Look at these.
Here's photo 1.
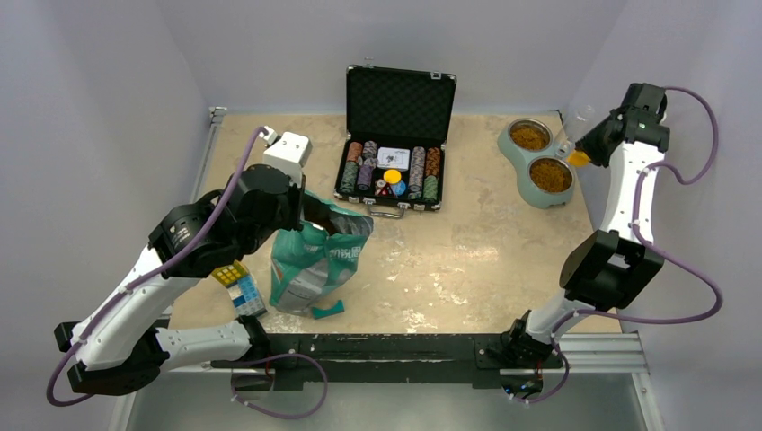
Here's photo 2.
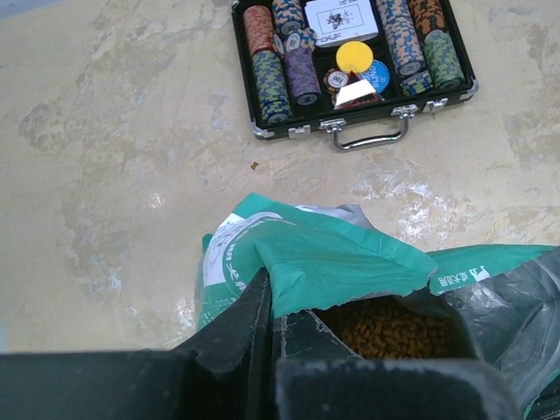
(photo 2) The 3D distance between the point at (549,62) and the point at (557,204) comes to 21 cm.
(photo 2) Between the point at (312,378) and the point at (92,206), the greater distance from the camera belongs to the point at (92,206).
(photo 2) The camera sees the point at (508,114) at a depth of 51 cm.
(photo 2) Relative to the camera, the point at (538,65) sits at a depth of 52 cm.
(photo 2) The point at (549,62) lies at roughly 52 cm from the camera.
